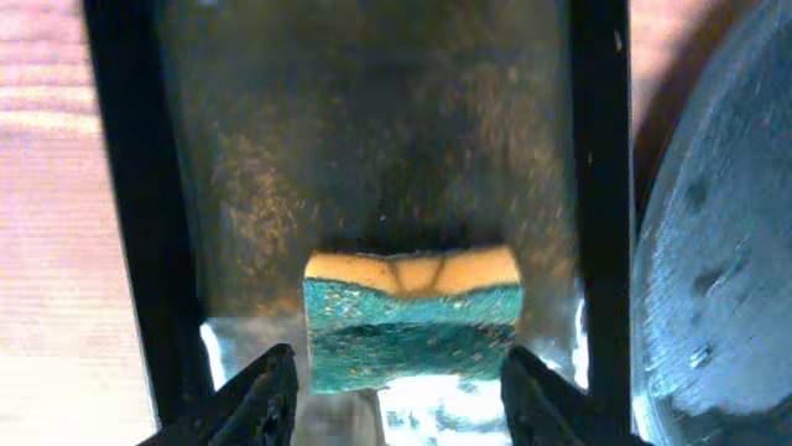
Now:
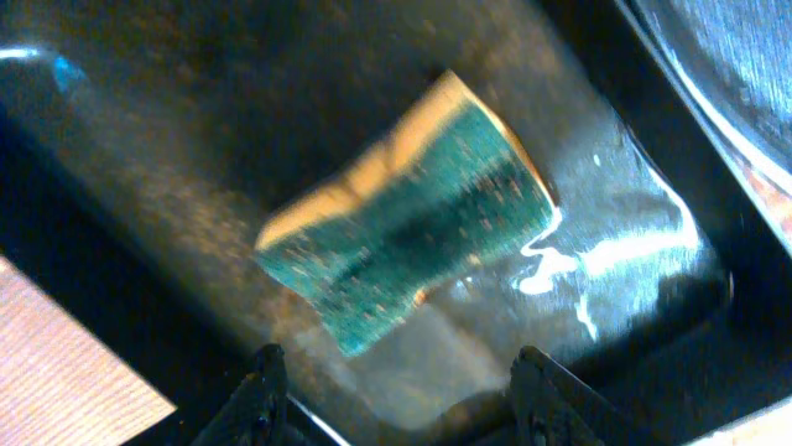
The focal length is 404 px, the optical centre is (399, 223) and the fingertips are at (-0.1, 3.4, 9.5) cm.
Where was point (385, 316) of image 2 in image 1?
[366, 380]
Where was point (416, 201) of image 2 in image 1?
[441, 315]
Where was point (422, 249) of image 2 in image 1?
[421, 347]
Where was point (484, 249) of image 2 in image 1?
[465, 372]
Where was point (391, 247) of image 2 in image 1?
[401, 332]
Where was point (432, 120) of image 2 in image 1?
[490, 275]
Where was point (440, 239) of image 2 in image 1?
[438, 348]
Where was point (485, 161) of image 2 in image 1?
[500, 318]
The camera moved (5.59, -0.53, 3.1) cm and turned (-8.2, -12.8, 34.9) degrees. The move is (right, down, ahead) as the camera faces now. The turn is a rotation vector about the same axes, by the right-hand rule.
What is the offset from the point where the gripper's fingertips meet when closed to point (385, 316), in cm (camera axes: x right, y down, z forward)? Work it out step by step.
Same point in image 1: (366, 380)
Lens distortion: small
With the camera's turn undone = (366, 380) rotated by (8.2, 12.8, -34.9) degrees = (529, 288)
Parallax in x = 529 - 385 = 144 px
Pixels from centre = 529 - 399 = 130 px
Depth = (focal length · move right - pixels from centre · move ahead) / parallax = (404 · 5.59 - 130 · 3.1) / 144 = (2258.36 - 403) / 144 = 1855.36 / 144 = 12.9 cm
Right of the camera = (x - centre x) · depth / focal length = (385 - 399) · 12.9 / 404 = -0.4 cm
Down from the camera = (y - centre y) · depth / focal length = (316 - 223) · 12.9 / 404 = 3.0 cm
Offset = (right, down, depth) - fingertips = (-0.4, 3.0, 12.9) - (-0.1, 3.4, 9.5) = (-0.3, -0.4, 3.4) cm
If I closed now, would that point be between the fingertips? no
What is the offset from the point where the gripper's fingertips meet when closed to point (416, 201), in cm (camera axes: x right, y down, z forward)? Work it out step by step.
Same point in image 1: (441, 315)
Lens distortion: small
With the camera's turn undone = (441, 315) rotated by (8.2, 12.8, -34.9) degrees = (560, 193)
Parallax in x = 560 - 416 = 144 px
Pixels from centre = 560 - 399 = 161 px
Depth = (focal length · move right - pixels from centre · move ahead) / parallax = (404 · 5.59 - 161 · 3.1) / 144 = (2258.36 - 499.1) / 144 = 1759.26 / 144 = 12.2 cm
Right of the camera = (x - centre x) · depth / focal length = (416 - 399) · 12.2 / 404 = 0.5 cm
Down from the camera = (y - centre y) · depth / focal length = (201 - 223) · 12.2 / 404 = -0.7 cm
Offset = (right, down, depth) - fingertips = (0.5, -0.7, 12.2) - (-0.1, 3.4, 9.5) = (0.6, -4.1, 2.7) cm
If I closed now, would that point be between the fingertips? no
